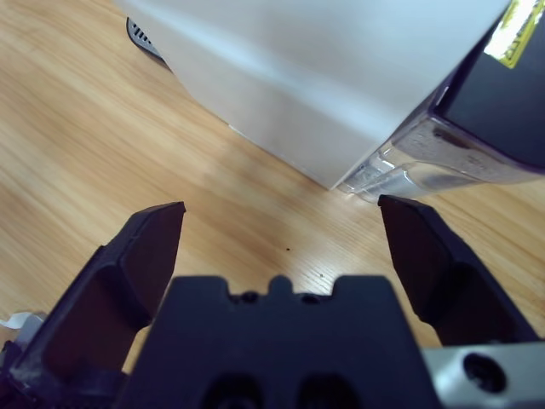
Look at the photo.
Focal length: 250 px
[INFO] depth difference (pixel <73, 66> farther than pixel <425, 146>): 16.4 cm.
[INFO] pixel <73, 66> ↔ pixel <392, 141> distance: 34.3 cm.
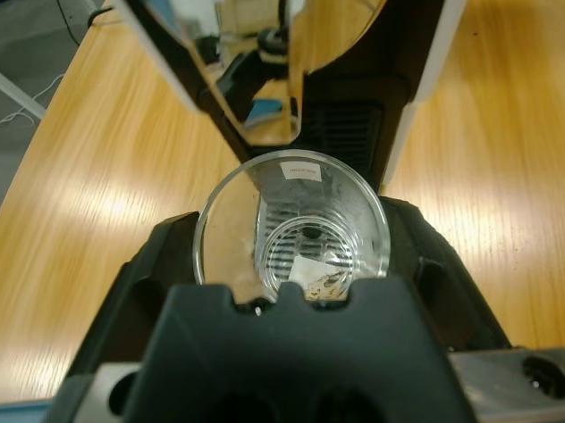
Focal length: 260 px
[INFO] depth difference (pixel <56, 145> farther than pixel <41, 259>): 5.9 cm.
[INFO] pixel <56, 145> ↔ pixel <29, 74> distance: 235.6 cm.
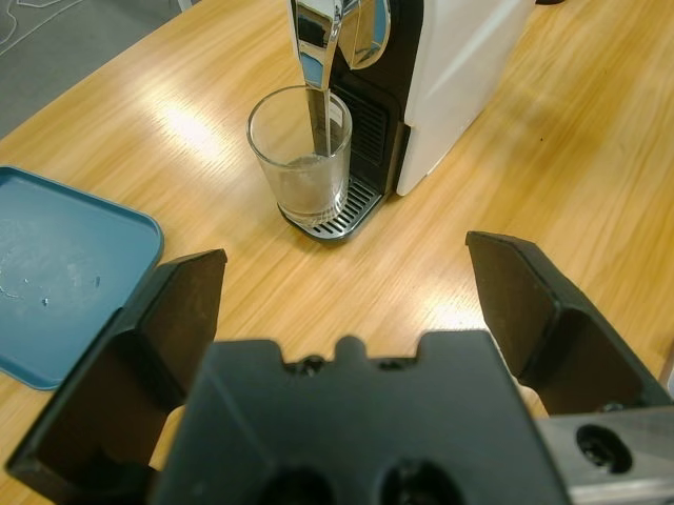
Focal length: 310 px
[INFO] depth difference (pixel <609, 123> farther than pixel <344, 202>): 7.6 cm.
[INFO] pixel <609, 123> ↔ pixel <353, 289> distance: 36.0 cm.
